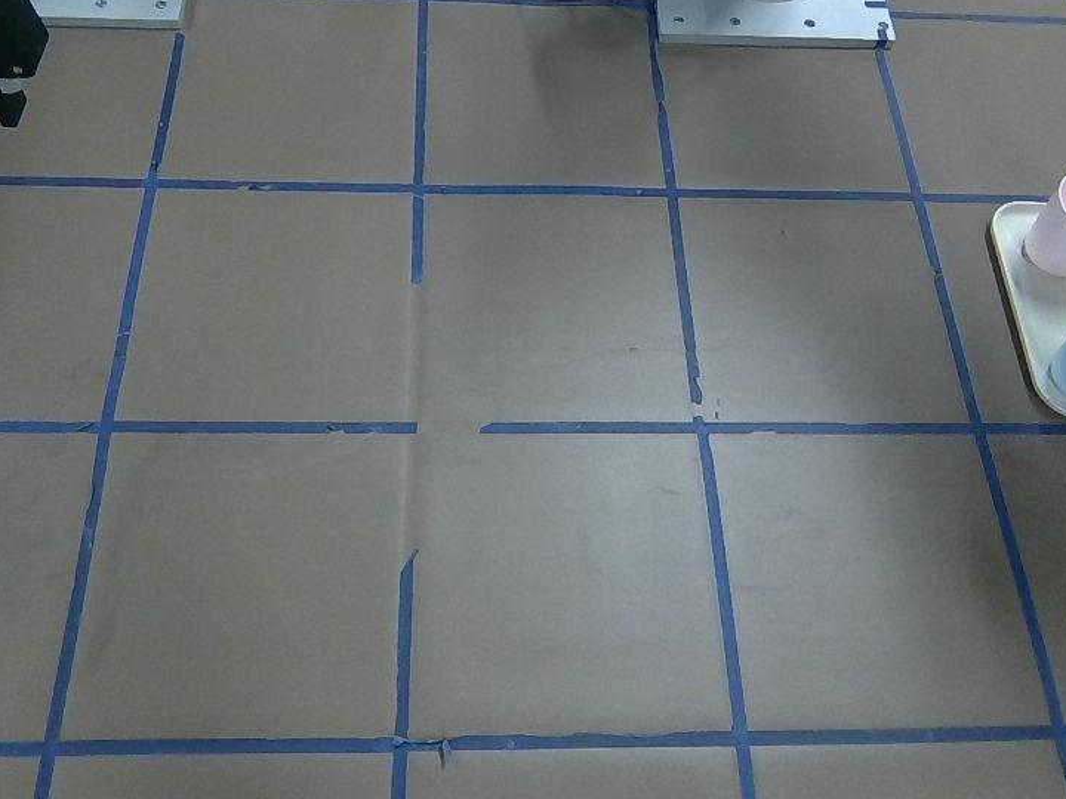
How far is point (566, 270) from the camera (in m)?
0.935
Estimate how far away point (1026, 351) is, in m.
0.909
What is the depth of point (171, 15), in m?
1.048
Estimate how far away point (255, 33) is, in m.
1.052
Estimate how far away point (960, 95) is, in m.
1.053
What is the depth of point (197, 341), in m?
0.888
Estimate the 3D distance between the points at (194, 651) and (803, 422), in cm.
51.7
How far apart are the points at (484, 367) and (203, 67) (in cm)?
43.2
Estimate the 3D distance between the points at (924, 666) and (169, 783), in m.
0.555
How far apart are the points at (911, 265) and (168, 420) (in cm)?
67.4
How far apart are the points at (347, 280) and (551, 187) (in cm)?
21.4
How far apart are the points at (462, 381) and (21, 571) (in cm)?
36.9
